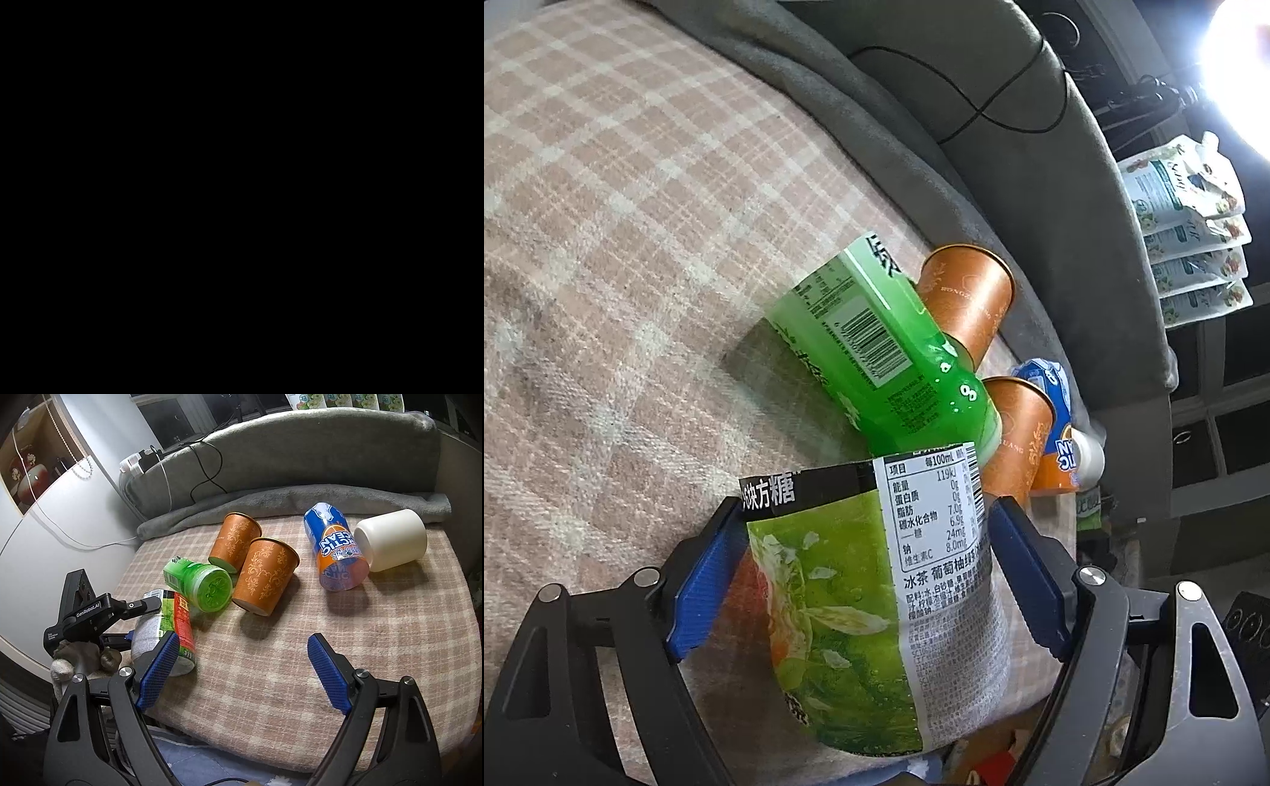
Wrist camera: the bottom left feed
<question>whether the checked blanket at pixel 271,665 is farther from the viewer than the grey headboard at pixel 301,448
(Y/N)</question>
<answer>N.</answer>
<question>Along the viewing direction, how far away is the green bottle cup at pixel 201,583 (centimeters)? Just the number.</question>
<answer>23.4</answer>
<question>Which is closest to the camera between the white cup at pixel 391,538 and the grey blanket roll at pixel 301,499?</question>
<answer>white cup</answer>
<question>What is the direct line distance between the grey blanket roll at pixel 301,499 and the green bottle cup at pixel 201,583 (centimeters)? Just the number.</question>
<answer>24.1</answer>
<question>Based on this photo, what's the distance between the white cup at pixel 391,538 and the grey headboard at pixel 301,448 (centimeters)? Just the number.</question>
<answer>22.7</answer>
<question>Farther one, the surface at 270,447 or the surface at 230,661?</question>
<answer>surface at 270,447</answer>
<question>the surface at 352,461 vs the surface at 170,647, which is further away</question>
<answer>surface at 352,461</answer>
